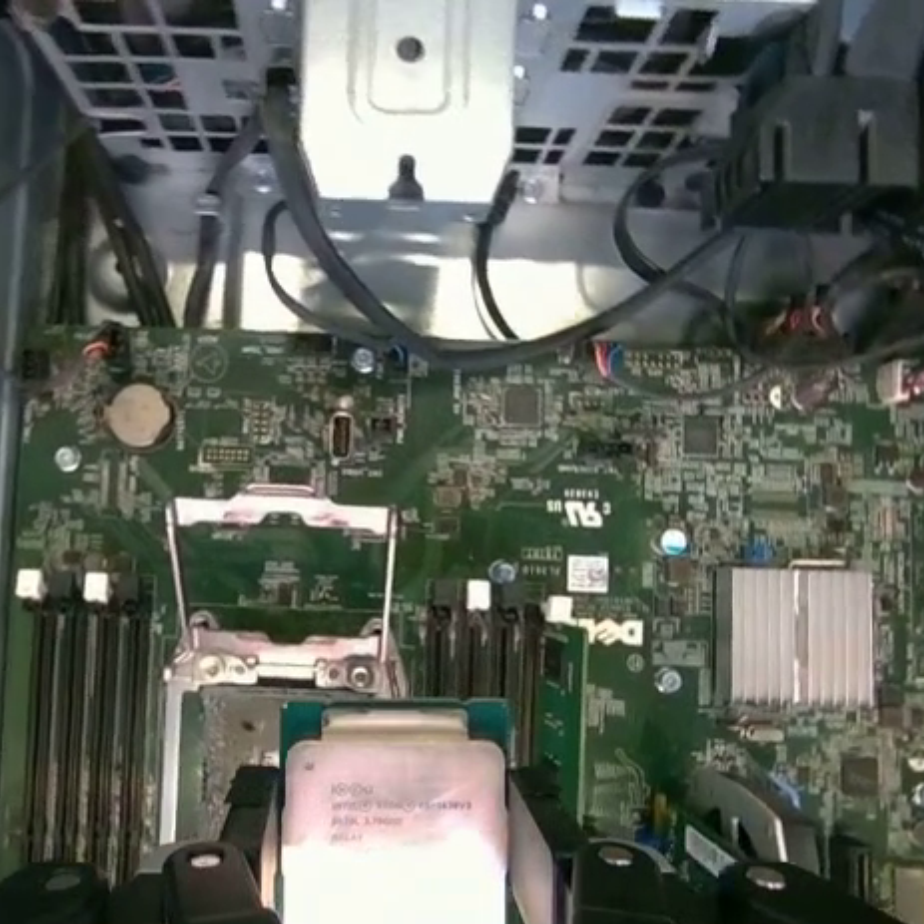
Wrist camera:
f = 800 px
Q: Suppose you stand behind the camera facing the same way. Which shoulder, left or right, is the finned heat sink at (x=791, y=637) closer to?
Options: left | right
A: right
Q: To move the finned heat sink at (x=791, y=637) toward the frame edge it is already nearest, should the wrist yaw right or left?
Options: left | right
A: left
